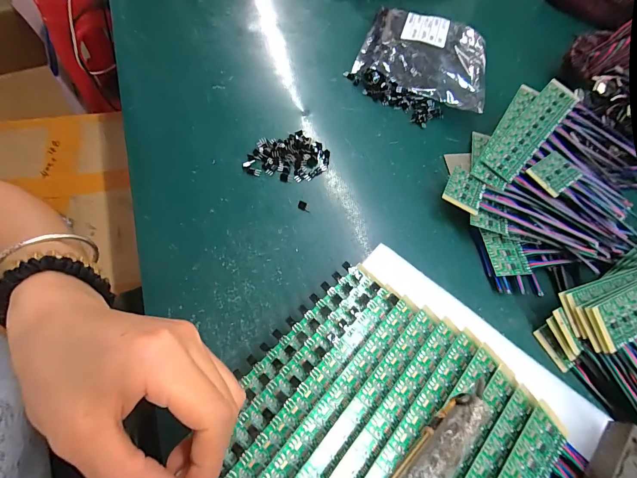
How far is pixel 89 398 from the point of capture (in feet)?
0.44

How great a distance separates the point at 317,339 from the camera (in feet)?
0.72

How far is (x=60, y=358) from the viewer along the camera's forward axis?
0.446 ft

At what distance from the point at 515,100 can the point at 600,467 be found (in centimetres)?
30.3

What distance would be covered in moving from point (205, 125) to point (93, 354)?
0.25 meters

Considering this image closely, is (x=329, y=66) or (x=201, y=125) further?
(x=329, y=66)

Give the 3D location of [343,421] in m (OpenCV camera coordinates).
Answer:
(0.015, 0.110, 0.192)

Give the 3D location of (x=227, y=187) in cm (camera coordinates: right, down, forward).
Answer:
(-8.3, -4.7, 29.4)

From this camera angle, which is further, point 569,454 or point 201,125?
point 201,125

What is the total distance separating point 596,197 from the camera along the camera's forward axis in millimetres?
280

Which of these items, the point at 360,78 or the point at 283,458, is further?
the point at 360,78

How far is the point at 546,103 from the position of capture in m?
0.31

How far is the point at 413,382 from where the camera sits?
20.2 cm

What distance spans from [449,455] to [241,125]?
12.33 inches

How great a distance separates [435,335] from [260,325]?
0.413 feet

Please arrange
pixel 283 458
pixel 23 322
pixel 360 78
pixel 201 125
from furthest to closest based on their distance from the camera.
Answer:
1. pixel 360 78
2. pixel 201 125
3. pixel 283 458
4. pixel 23 322

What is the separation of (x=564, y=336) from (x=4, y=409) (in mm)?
394

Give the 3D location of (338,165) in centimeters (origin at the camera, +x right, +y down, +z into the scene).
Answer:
(2.0, -7.3, 31.5)

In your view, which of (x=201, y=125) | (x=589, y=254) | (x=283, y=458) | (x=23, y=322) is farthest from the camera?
(x=201, y=125)

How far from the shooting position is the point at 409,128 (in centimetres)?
34.0

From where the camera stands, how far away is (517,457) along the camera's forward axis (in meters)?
0.18

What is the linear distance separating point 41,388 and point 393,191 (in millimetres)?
276

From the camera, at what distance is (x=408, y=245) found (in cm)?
28.2
